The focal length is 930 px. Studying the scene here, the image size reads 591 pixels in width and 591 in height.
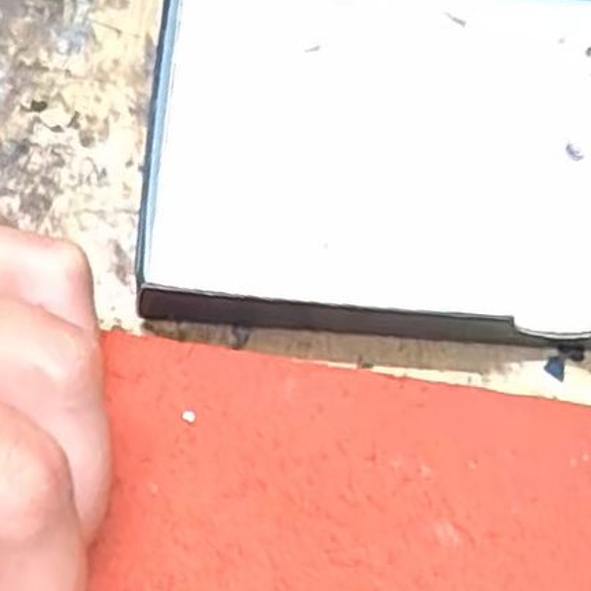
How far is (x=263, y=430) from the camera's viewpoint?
19.2 cm

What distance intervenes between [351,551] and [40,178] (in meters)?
0.111

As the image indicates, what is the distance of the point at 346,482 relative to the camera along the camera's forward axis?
0.189m

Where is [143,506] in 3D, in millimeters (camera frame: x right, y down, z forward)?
(-30, 42, 185)

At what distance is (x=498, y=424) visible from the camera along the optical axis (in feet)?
0.644

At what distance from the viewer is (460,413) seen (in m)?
0.197

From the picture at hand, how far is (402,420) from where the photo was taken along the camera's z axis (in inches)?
7.67

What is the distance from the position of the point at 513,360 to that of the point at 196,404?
0.071 metres

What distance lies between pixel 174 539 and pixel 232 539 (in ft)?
0.037

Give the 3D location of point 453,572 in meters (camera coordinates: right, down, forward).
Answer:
(0.031, 0.054, 0.183)

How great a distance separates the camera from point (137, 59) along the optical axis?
23.5 cm

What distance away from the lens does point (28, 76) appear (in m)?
0.231

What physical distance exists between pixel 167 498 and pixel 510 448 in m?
0.071

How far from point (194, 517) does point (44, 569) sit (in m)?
0.045

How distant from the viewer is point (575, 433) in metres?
0.197

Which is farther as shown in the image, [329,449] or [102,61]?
[102,61]

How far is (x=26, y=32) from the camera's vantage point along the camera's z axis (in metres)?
0.235

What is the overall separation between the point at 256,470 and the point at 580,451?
0.067 m

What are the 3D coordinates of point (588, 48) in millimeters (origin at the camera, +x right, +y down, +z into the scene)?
(73, -62, 238)
